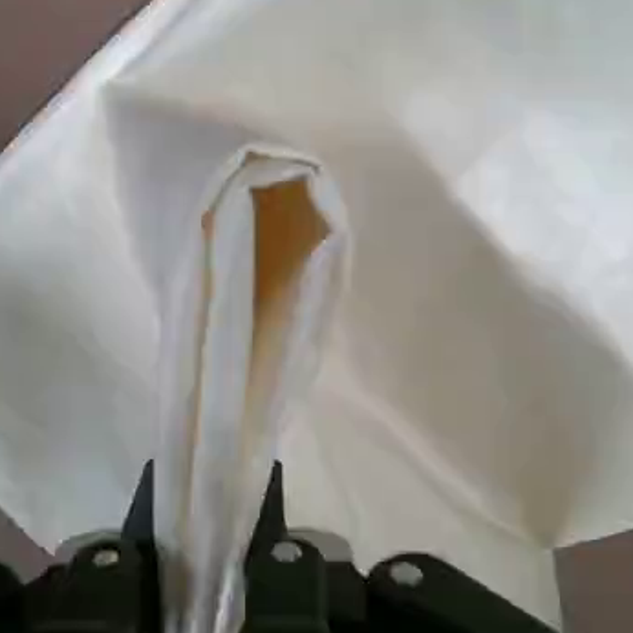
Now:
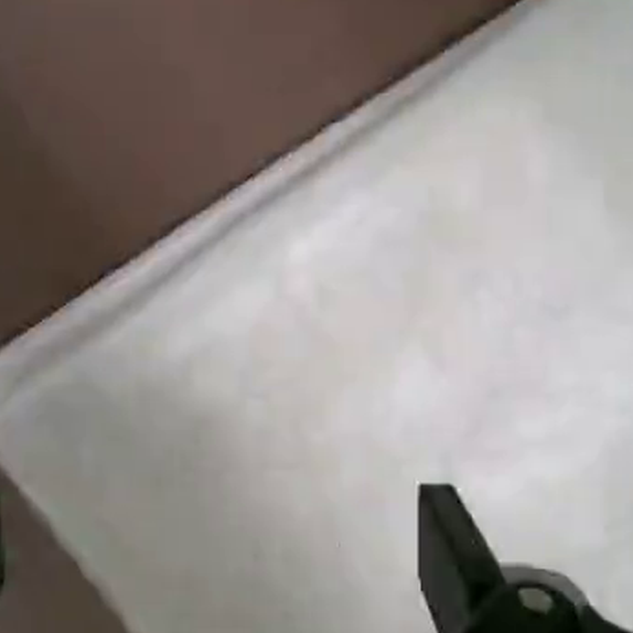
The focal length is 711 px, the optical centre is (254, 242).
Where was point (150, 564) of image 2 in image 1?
[70, 499]
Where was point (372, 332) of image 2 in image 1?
hidden
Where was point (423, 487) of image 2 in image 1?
on the gripper
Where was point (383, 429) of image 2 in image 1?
hidden
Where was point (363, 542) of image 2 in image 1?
[286, 449]
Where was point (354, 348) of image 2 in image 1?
hidden
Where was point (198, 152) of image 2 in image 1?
[33, 29]
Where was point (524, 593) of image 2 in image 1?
on the gripper
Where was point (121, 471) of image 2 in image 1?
[19, 405]
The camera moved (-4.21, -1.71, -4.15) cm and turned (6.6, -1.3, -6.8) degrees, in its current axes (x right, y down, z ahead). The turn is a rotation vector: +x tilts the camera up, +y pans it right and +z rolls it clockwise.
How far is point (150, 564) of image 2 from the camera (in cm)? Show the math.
In image 1: (70, 499)
Lens distortion: small
Corrected for the turn = (70, 499) rotated by (-6.6, 1.3, 6.8) degrees = (43, 570)
Disparity in x = 43 - 150 = -107 px
Pixels from centre = 43 - 254 = -211 px
Depth = (focal length * move right - pixels from centre * move ahead) / disparity = (711 * (-4.21) - (-211) * (-4.15)) / (-107) = (-2993.31 - 875.65) / (-107) = -3868.96 / (-107) = 36.2 cm
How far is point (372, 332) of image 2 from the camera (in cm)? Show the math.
In image 1: hidden, so can't triangulate
Depth: about 29.7 cm
